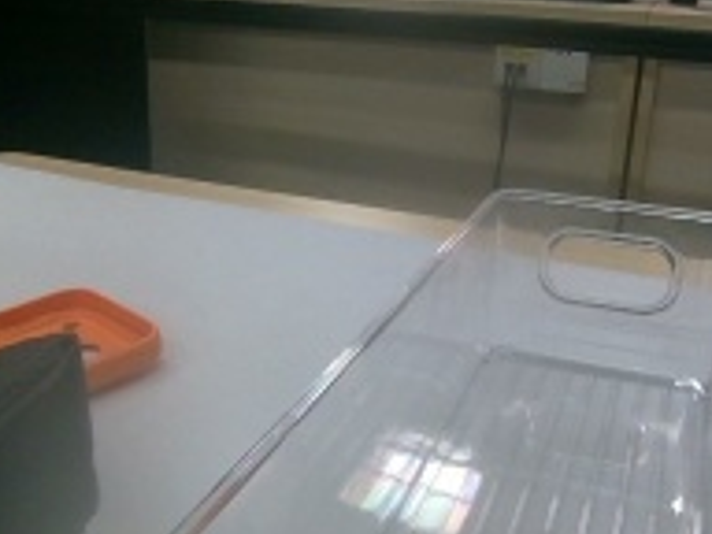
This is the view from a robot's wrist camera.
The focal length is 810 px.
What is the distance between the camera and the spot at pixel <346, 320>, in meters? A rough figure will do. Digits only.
0.38
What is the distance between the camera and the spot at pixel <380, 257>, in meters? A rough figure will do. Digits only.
0.46
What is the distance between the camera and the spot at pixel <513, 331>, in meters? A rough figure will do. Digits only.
0.35
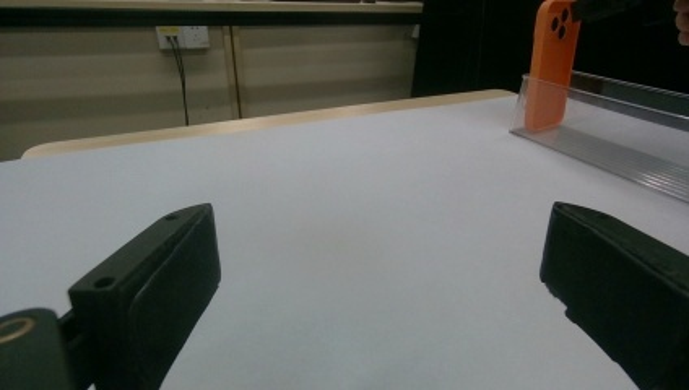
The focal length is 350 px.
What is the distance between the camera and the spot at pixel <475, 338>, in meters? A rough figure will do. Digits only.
0.19
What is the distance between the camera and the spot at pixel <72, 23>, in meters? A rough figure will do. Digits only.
0.83
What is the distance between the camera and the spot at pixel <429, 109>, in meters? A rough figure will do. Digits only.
0.53
